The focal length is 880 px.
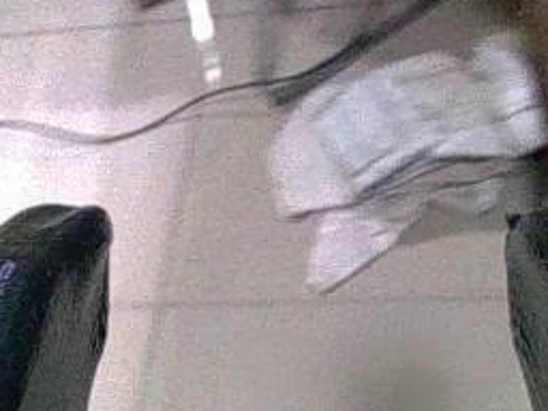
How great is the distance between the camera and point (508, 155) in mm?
981

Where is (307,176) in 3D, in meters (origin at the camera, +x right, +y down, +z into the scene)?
(0.041, -0.035, 1.059)

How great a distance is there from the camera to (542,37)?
3.309 feet

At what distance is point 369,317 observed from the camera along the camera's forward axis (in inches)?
37.41

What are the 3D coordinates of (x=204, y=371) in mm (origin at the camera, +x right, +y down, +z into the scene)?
(-74, 178, 945)

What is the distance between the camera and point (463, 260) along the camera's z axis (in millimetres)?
977

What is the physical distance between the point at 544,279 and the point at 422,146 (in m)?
0.911

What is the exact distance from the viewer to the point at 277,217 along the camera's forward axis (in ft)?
3.446

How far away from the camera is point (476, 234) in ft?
3.258

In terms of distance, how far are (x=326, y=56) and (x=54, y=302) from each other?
1.167 m

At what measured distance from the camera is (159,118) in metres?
1.190

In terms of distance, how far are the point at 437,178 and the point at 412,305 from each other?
15.3 cm

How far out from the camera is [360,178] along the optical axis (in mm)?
1009

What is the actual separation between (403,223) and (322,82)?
267mm

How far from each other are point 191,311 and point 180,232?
11.4 cm

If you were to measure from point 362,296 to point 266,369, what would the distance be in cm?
13.3

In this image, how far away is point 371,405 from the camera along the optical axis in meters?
0.893

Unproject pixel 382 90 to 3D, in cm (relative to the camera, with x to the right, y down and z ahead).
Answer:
(13.2, -13.9, 105.9)
